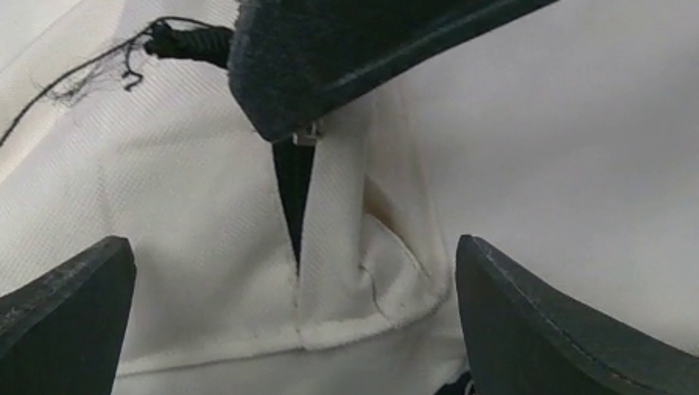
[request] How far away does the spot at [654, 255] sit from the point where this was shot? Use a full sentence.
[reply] Measured from the camera, the spot at [654, 255] is 0.211 m away.
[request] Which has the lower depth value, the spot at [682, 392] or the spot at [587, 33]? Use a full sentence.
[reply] From the camera's viewpoint, the closer of the spot at [682, 392] and the spot at [587, 33] is the spot at [682, 392].
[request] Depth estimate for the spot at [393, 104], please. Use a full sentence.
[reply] From the viewpoint of this photo, the spot at [393, 104] is 0.219 m away.
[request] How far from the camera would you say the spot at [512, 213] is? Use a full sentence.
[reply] In this image, the depth of the spot at [512, 213] is roughly 0.218 m.
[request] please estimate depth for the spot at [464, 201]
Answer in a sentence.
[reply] The camera's distance to the spot at [464, 201] comes out to 0.219 m.
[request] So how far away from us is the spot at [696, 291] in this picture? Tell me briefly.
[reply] The spot at [696, 291] sits 0.206 m from the camera.
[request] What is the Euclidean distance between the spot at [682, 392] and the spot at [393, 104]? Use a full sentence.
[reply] The distance of the spot at [682, 392] from the spot at [393, 104] is about 0.160 m.
